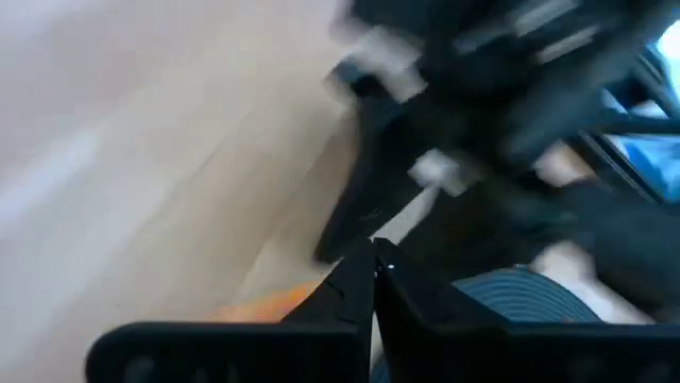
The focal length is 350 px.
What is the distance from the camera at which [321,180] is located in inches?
7.86

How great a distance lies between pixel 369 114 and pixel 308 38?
0.110 metres

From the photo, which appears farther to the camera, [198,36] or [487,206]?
[198,36]

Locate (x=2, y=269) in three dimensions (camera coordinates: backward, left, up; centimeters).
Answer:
(-11.3, 11.3, -2.5)

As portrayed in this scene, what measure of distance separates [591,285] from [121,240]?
0.374 m

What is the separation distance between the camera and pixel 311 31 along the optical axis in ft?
0.823

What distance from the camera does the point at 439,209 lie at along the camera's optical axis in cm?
14.2

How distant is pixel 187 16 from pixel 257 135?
0.082m

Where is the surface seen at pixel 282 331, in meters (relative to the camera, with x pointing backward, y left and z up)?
(-0.035, 0.006, -0.014)

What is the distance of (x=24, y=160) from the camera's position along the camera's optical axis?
12.8cm

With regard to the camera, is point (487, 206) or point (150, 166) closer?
point (487, 206)

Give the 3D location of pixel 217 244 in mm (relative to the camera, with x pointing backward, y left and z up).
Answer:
(-154, 56, -22)

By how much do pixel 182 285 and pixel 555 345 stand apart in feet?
0.453

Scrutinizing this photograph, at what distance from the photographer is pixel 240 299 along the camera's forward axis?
0.149 m

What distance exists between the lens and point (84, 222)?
0.427 feet

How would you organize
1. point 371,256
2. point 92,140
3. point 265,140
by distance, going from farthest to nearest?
point 265,140 → point 92,140 → point 371,256

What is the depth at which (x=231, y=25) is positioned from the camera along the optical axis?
21.1 cm

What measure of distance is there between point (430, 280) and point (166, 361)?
0.183 feet

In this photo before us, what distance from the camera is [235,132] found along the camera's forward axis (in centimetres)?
18.2

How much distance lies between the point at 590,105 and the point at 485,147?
42 millimetres

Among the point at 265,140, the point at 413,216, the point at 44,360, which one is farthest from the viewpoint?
the point at 413,216

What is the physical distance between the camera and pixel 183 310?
13.6cm

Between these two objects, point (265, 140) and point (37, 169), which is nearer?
point (37, 169)
